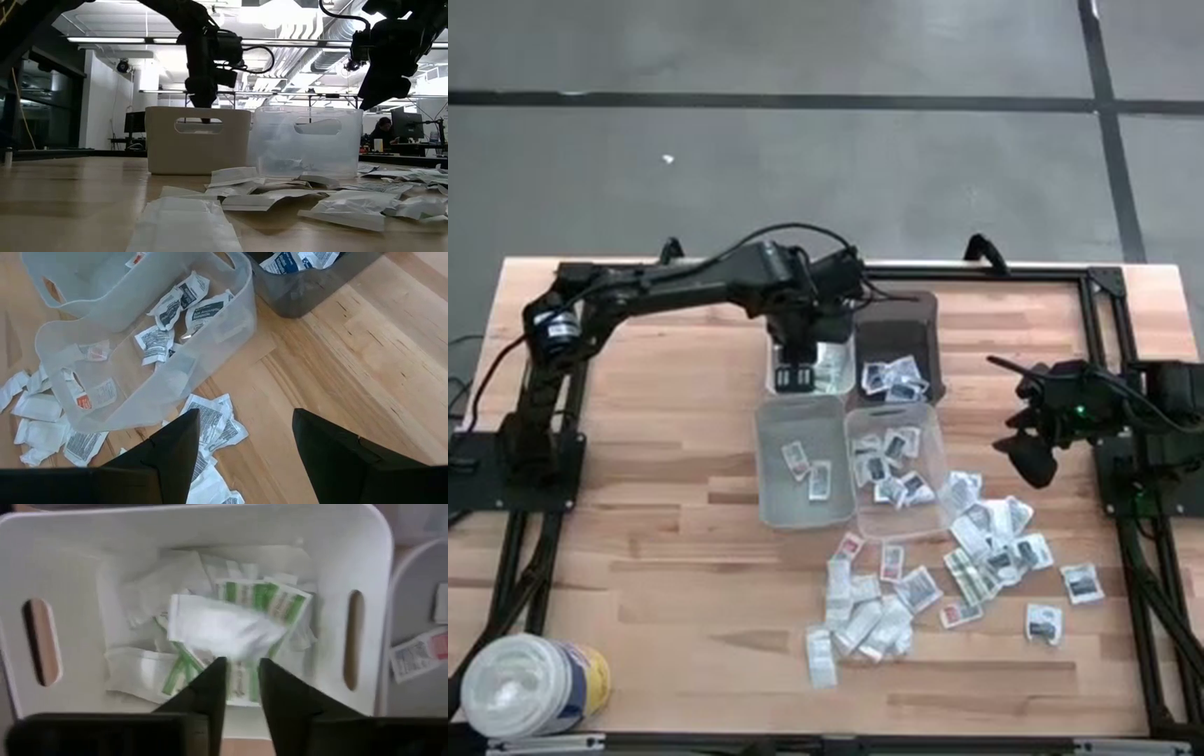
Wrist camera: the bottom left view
Question: The gripper must shift which way to line up with the white bin at (370, 546), left or right? Reply in plain English.
Answer: Pretty sure it's right.

Question: Robot, how far up or down in your own frame do you need to shift to line up with the white bin at (370, 546)? [cm] Reply in plain English.
Answer: About 6 cm up.

